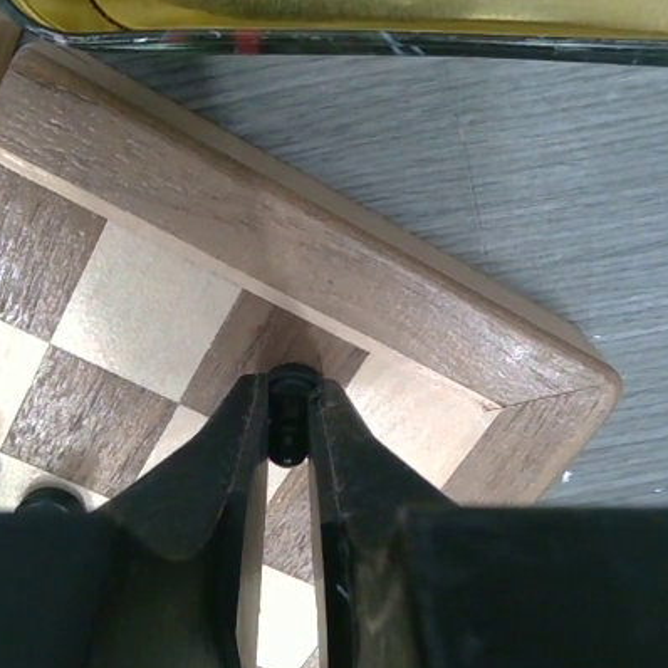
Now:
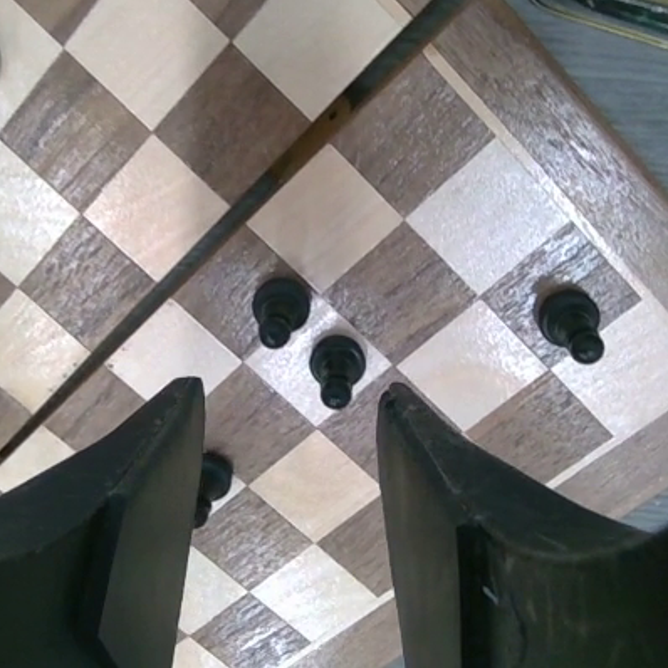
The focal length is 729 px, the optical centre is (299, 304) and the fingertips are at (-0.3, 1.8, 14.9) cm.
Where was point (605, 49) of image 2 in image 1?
[236, 63]
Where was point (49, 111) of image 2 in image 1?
out of view
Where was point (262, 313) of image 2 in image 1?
out of view
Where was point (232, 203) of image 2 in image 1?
out of view
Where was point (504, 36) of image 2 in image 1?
[58, 101]
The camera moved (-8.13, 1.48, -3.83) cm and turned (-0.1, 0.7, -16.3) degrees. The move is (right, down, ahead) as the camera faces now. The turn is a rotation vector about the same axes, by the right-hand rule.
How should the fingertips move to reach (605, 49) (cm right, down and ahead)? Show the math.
Match in image 1: (236, 63)
Lens distortion: small
Corrected for the turn = (236, 63) rotated by (0.1, -0.7, 16.3) degrees = (298, 52)
Shift in x = 298 - 605 = -307 px
Pixels from centre = 298 - 299 = -1 px
Depth = (focal length · move right - pixels from centre · move ahead) / shift = (729 · (-8.13) - (-1) · (-3.83)) / (-307) = (-5926.77 - 3.83) / (-307) = -5930.6 / (-307) = 19.3 cm
Right of the camera = (x - centre x) · depth / focal length = (605 - 299) · 19.3 / 729 = 8.1 cm
Down from the camera = (y - centre y) · depth / focal length = (49 - 304) · 19.3 / 729 = -6.8 cm
Offset = (right, down, depth) - fingertips = (8.1, -6.8, 19.3) - (-0.3, 1.8, 14.9) = (8.4, -8.6, 4.4) cm
Would the fingertips close on that exact spot? no
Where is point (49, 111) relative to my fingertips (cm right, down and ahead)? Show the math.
Match in image 1: out of view, so can't triangulate
Depth by eye ≈ 18.6 cm
Right of the camera = (x - centre x) · depth / focal length = (49 - 299) · 18.6 / 729 = -6.4 cm
Down from the camera = (y - centre y) · depth / focal length = (111 - 304) · 18.6 / 729 = -4.9 cm
Offset = (right, down, depth) - fingertips = (-6.4, -4.9, 18.6) - (-0.3, 1.8, 14.9) = (-6.1, -6.7, 3.7) cm
Would the fingertips close on that exact spot? no
